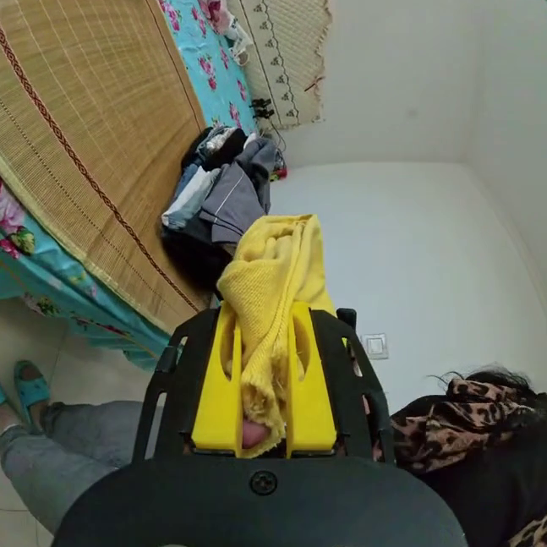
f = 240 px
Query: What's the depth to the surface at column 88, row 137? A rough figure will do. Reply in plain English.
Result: The camera sees the surface at column 88, row 137 at a depth of 339 millimetres.
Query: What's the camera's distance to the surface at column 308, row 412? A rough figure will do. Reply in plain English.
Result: The camera depth at the surface at column 308, row 412 is 65 millimetres.
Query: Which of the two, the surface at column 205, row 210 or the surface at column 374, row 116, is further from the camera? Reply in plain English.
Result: Of the surface at column 205, row 210 and the surface at column 374, row 116, the one with the larger depth is the surface at column 374, row 116.
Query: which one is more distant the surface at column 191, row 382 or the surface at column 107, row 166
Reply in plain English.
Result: In terms of distance to the camera, between the surface at column 191, row 382 and the surface at column 107, row 166 the larger belongs to the surface at column 107, row 166.
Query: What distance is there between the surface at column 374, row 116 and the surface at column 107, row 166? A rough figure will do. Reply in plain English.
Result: The segment joining the surface at column 374, row 116 and the surface at column 107, row 166 has a length of 2585 millimetres.
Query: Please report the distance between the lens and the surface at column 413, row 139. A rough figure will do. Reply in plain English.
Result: In this image, the depth of the surface at column 413, row 139 is roughly 2264 millimetres.
